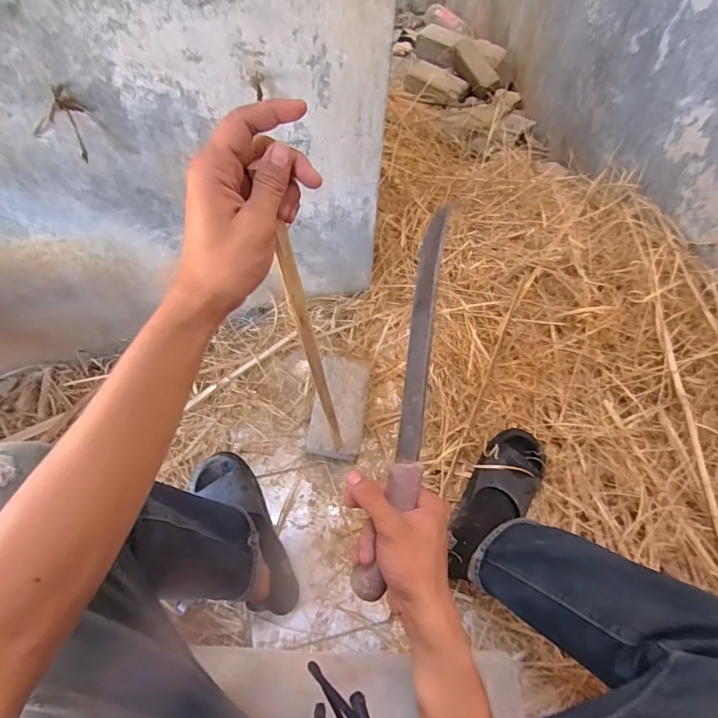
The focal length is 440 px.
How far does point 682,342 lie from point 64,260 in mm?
1187

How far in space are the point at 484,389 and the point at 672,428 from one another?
0.365 metres

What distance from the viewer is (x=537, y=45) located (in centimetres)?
133.6

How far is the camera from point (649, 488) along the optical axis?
0.829 metres

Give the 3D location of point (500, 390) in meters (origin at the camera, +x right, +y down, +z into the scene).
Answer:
(0.302, 0.068, 0.948)

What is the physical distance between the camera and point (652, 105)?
3.338 ft

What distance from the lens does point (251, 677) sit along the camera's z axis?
20.55 inches

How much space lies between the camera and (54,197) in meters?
0.670

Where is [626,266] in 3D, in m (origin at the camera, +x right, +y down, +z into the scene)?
(0.605, -0.209, 1.003)

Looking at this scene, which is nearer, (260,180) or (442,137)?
(260,180)

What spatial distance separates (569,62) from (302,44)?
1.031 metres

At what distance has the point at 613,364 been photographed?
0.931m

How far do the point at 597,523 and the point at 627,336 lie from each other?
0.397 m

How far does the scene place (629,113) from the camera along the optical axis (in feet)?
3.549

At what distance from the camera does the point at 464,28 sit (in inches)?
63.82

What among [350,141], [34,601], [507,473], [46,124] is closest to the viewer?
[34,601]

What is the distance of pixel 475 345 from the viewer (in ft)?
3.242

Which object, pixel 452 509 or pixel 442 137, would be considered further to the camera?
pixel 442 137

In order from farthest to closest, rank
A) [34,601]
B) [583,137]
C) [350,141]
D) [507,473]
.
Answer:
[583,137]
[507,473]
[350,141]
[34,601]

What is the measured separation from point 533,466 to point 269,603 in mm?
521

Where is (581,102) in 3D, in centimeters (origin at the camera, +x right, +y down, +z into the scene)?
(62.0, -71.5, 123.9)

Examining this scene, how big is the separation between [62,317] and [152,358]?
72.0cm

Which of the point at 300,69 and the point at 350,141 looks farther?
the point at 350,141
